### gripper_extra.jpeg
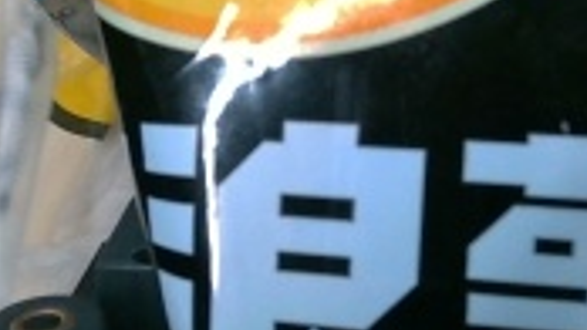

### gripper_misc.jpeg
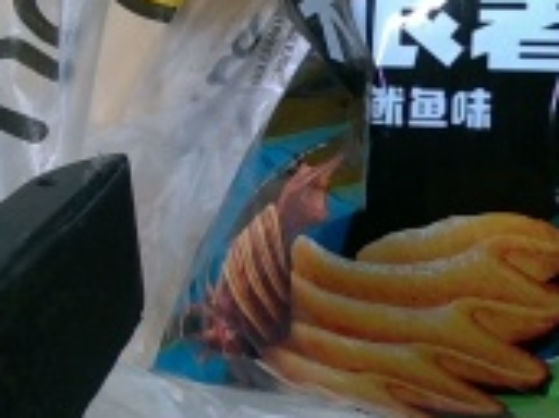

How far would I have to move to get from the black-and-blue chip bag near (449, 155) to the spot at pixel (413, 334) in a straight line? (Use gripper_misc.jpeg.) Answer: 40 millimeters
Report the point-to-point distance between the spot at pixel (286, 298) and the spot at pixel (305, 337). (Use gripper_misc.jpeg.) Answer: 10 millimeters
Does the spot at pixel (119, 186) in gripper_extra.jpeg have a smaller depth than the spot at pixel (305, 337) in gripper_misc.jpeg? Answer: no
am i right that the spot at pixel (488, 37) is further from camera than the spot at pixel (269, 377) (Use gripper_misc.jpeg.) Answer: no
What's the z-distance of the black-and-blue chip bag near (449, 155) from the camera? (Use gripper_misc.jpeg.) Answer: 114 millimeters
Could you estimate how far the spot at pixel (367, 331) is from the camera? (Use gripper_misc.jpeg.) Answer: 143 millimeters
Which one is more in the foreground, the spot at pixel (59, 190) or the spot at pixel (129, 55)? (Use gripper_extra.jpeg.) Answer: the spot at pixel (129, 55)
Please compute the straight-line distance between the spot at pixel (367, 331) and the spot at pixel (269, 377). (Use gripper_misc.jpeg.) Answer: 42 millimeters
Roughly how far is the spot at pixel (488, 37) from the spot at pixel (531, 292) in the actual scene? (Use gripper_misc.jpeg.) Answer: 45 millimeters
